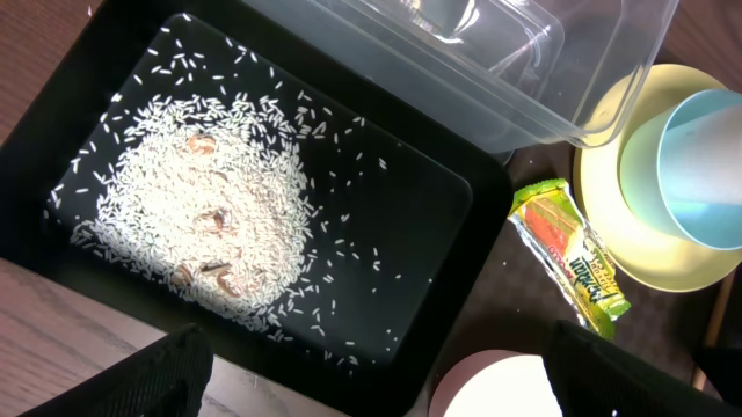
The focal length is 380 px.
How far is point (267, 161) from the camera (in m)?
0.26
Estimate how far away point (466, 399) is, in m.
0.23
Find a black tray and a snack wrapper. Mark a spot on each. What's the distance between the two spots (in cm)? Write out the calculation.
Black tray: at (429, 206), depth ≈ 28.1 cm
Snack wrapper: at (560, 238), depth ≈ 29.6 cm
Gap across the image ≈ 10.9 cm
Depth gap = 29.6 - 28.1 = 1.5 cm
Distance = sqrt(gap across the image^2 + depth gap^2) = sqrt(10.9^2 + 1.5^2) = 11.0 cm
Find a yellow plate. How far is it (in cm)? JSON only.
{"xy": [670, 264], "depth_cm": 31.7}
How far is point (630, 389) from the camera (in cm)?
6.5
